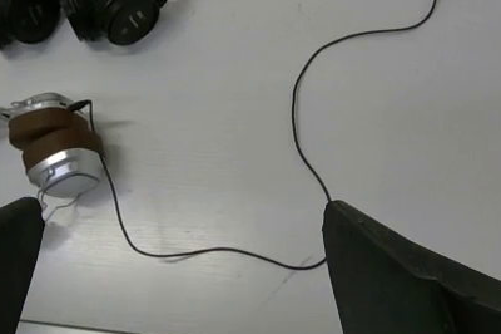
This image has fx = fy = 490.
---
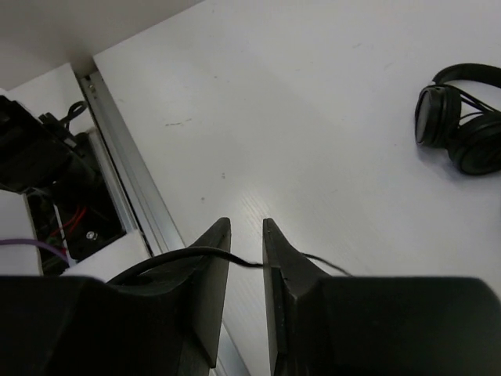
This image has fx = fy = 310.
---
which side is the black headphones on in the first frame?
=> Left.
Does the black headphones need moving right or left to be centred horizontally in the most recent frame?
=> Left.
